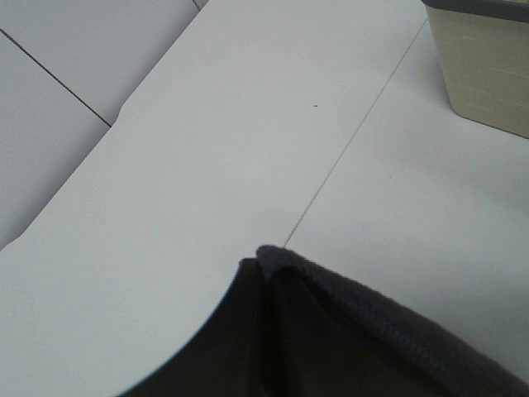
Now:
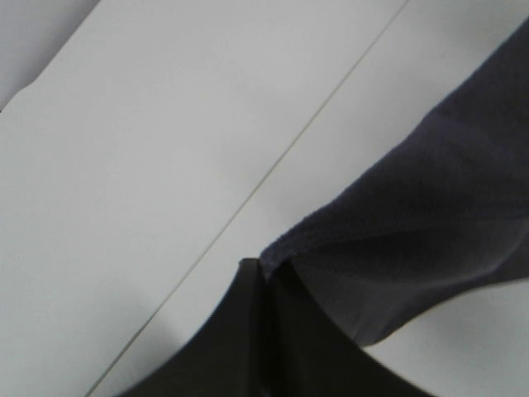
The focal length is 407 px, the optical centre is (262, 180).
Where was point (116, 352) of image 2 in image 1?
out of view
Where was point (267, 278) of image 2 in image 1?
on the gripper
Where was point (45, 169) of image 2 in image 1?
[34, 327]
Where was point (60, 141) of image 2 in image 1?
[50, 297]
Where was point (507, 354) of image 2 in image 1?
out of view
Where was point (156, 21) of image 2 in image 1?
[142, 174]
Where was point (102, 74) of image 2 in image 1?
[92, 226]
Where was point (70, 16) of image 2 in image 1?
[63, 176]
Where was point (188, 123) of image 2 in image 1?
[175, 265]
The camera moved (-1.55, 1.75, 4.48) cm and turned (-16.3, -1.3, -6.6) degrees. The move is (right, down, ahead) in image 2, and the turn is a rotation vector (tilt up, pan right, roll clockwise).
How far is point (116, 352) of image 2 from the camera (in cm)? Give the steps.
Match in image 1: out of view, so can't triangulate
Depth by eye ≈ 54.1 cm
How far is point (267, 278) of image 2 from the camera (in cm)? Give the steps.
Match in image 1: it moves with the camera, so can't triangulate
Depth by eye ≈ 10.2 cm
